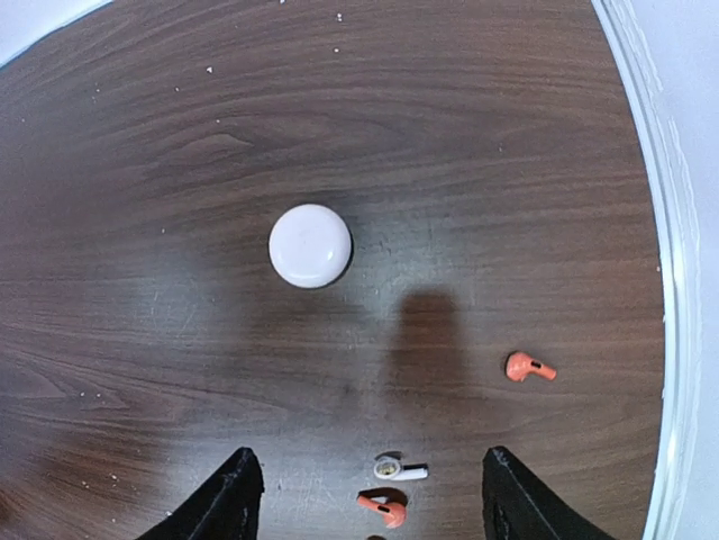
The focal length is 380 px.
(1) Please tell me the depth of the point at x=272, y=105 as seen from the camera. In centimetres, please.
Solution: 25.3 cm
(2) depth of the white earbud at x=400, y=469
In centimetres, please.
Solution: 21.3 cm
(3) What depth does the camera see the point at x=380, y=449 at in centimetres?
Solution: 21.9 cm
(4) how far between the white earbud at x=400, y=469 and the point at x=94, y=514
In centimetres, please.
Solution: 29.0 cm
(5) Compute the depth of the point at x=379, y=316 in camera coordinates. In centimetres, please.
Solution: 22.8 cm
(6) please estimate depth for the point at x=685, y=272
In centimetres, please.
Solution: 20.8 cm
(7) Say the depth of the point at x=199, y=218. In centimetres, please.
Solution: 25.0 cm
